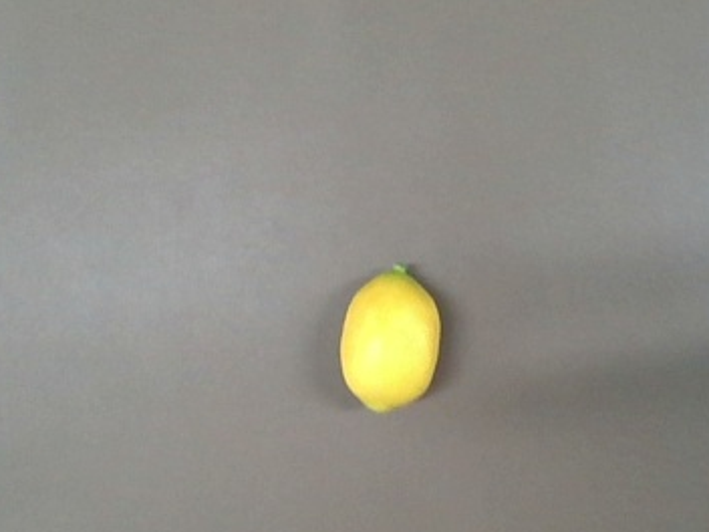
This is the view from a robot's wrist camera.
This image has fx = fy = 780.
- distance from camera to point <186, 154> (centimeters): 54
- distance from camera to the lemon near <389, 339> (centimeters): 48
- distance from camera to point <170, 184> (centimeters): 54
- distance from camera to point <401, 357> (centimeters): 48
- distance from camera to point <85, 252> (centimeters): 55
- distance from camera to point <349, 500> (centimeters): 53
